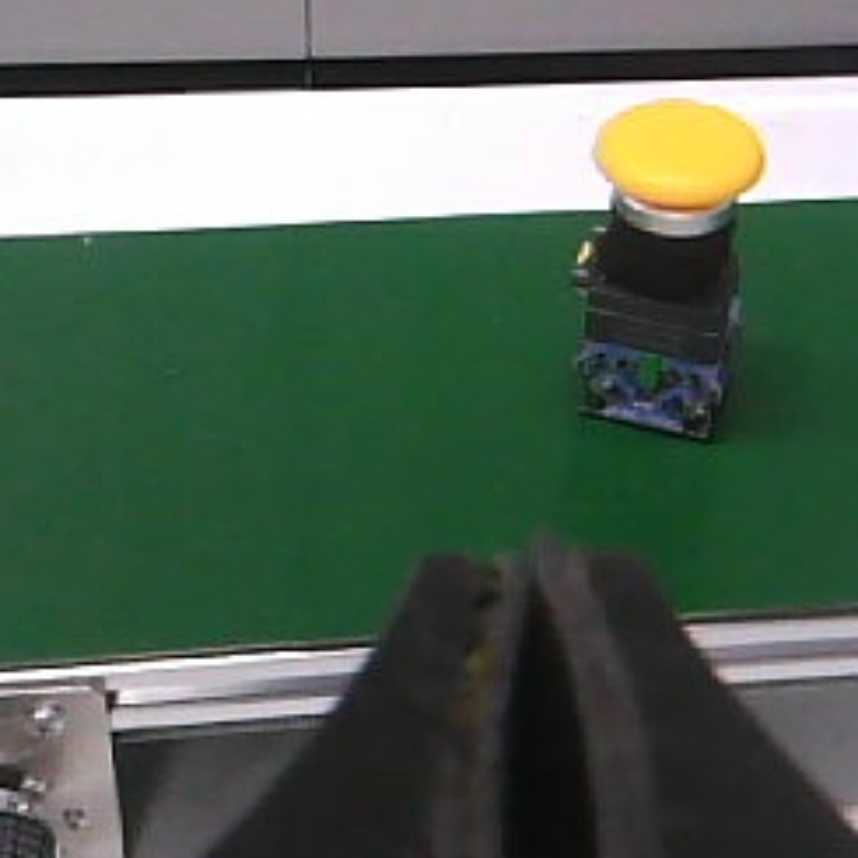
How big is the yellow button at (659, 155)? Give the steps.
Physical size: about 3.7 cm
Opposite edges: (597, 155), (765, 155)
Apparent size = 765 - 597 = 168 px
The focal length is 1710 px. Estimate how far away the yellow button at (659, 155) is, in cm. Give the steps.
Distance = focal length * physical size / apparent size = 1710 * 3.7 / 168 = 37.7 cm
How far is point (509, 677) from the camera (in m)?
0.098
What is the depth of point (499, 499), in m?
0.393
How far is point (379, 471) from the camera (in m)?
0.398
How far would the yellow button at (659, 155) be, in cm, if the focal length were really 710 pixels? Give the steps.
Distance = focal length * physical size / apparent size = 710 * 3.7 / 168 = 15.6 cm
